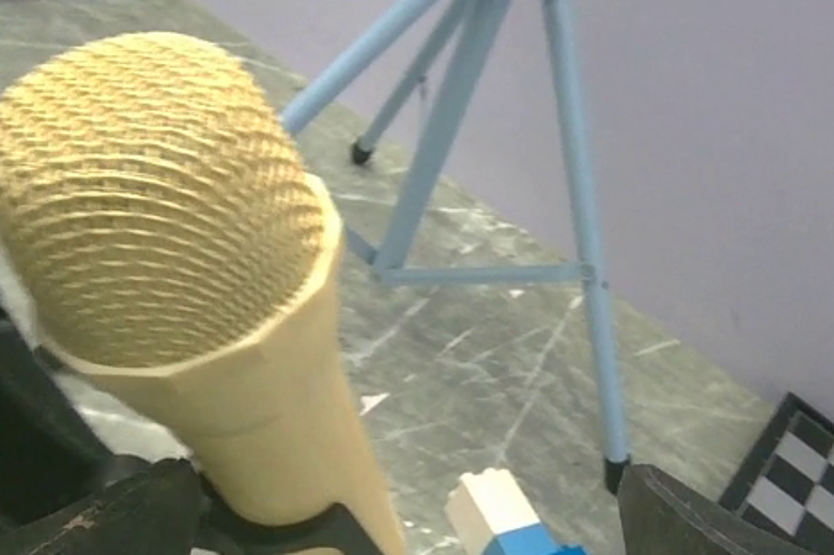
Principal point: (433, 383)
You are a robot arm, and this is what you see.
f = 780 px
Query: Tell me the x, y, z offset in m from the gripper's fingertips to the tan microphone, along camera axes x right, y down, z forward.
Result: (-0.028, -0.041, -0.055)
